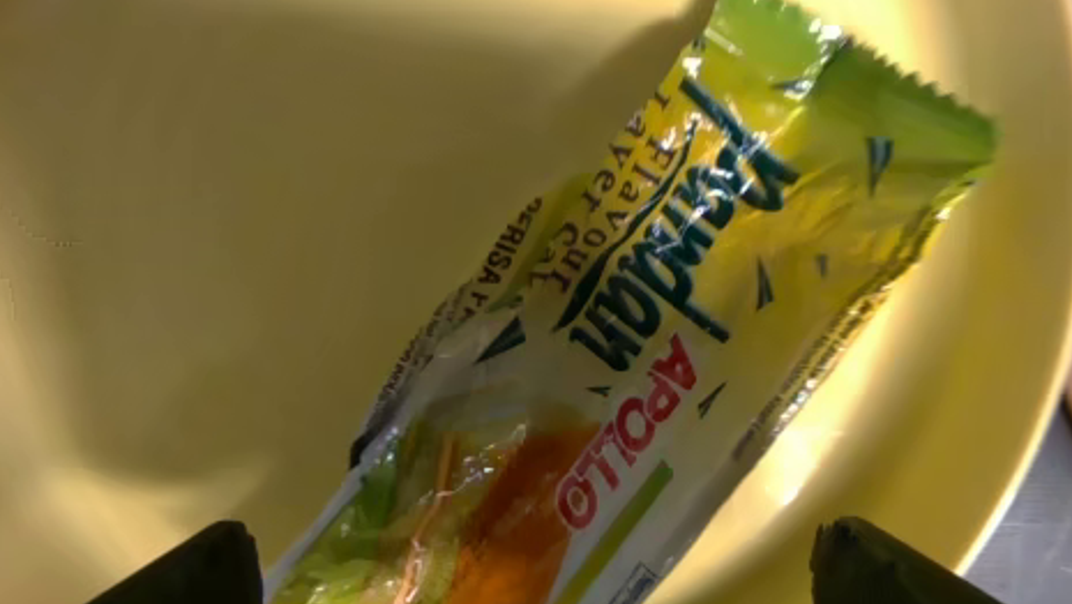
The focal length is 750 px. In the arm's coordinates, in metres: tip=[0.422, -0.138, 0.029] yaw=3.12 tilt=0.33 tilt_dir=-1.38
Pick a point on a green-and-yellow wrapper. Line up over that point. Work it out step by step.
Green-and-yellow wrapper: at (609, 372)
Where the gripper would land: (533, 510)
Offset right in the picture ≈ 0.012 m
Offset up in the picture ≈ 0.020 m
Picture right, in the arm's axes = (cos(yaw), sin(yaw)) = (cos(3.12), sin(3.12)) = (-1.000, 0.022)
Picture up, in the arm's axes = (-sin(yaw), cos(yaw)) = (-0.022, -1.000)
Move = offset right · picture right + offset up · picture up = 0.012 · (-1.000, 0.022) + 0.020 · (-0.022, -1.000) = (-0.012, -0.020) m
New position = tip + move = (0.422, -0.138) + (-0.012, -0.020) = (0.410, -0.158) m
Distance to move = √((-0.012)² + (-0.020)²) = 0.023 m
Lined up already (within 0.02 m)? 0.023 ≥ 0.02, so no
